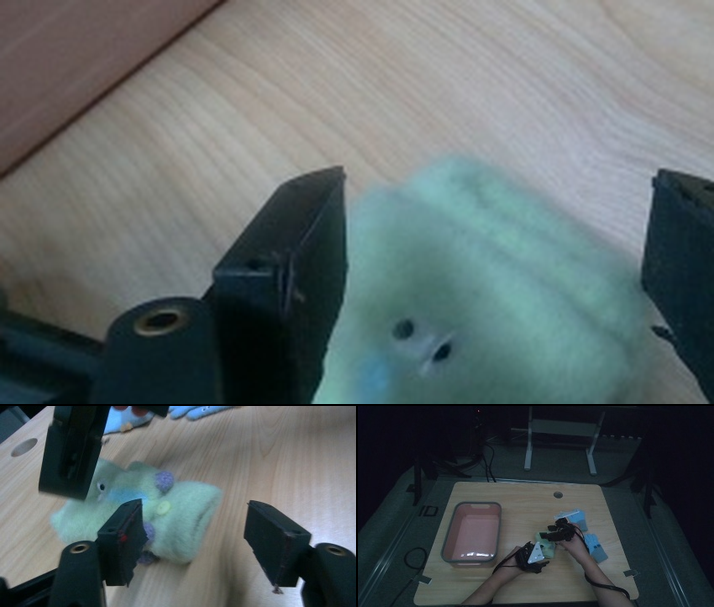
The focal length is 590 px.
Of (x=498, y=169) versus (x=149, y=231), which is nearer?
(x=498, y=169)

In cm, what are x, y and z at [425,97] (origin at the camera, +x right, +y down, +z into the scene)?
(2.4, -3.5, 19.5)

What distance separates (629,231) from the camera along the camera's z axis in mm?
149

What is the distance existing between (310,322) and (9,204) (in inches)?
8.13

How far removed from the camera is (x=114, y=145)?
0.240 metres

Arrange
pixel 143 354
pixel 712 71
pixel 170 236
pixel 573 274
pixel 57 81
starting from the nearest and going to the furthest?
pixel 143 354 → pixel 573 274 → pixel 712 71 → pixel 170 236 → pixel 57 81

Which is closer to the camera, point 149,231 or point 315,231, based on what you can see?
point 315,231

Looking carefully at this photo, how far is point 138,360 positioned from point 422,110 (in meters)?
0.144

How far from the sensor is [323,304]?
0.297 feet

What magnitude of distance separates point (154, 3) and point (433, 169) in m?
0.139

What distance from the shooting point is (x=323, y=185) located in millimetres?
98

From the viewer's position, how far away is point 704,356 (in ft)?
0.254

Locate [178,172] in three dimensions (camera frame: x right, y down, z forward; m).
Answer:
(-0.063, -0.011, 0.220)

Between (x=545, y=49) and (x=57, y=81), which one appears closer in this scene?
(x=545, y=49)

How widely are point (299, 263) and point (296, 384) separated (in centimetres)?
1.5

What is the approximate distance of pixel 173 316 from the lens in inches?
2.83

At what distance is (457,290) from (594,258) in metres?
0.034

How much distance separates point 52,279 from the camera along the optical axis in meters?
0.217

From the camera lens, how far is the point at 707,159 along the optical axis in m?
0.150

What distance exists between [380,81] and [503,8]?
0.168 feet

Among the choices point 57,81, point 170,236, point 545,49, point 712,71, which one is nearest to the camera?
point 712,71

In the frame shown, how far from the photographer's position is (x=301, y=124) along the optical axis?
21.0cm

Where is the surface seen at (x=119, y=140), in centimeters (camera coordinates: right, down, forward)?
(-9.1, -2.4, 24.0)
